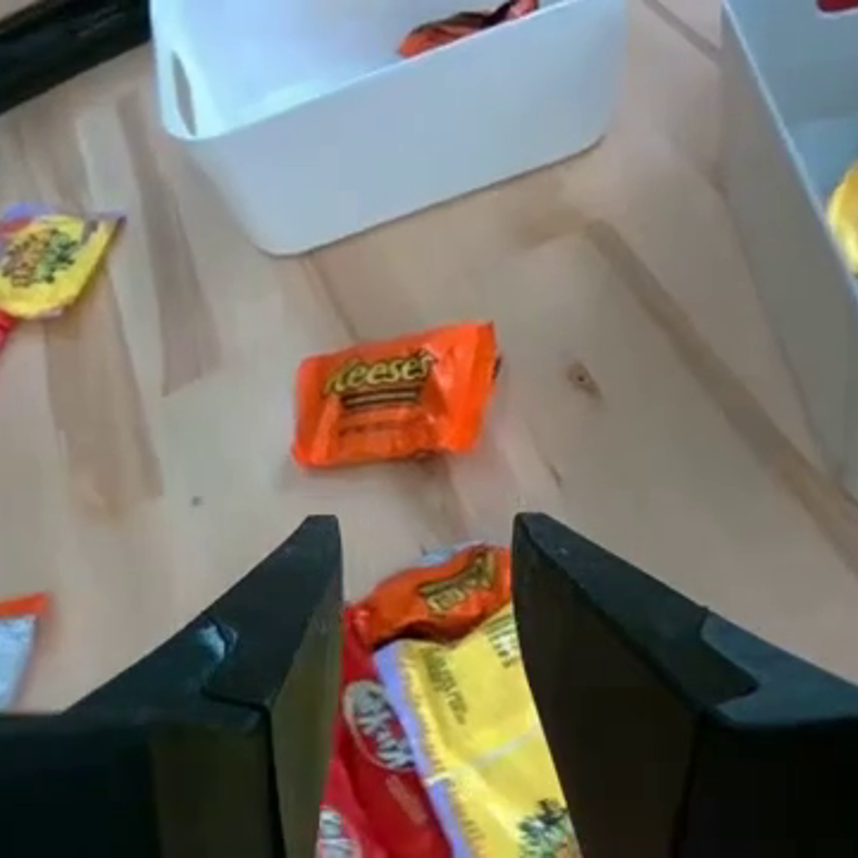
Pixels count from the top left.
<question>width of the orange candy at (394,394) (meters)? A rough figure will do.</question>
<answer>About 0.05 m</answer>
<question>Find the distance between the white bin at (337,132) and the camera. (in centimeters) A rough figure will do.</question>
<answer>About 31 cm</answer>
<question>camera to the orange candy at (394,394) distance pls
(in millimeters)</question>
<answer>About 297 mm</answer>
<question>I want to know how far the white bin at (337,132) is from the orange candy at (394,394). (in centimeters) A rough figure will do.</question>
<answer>About 11 cm</answer>
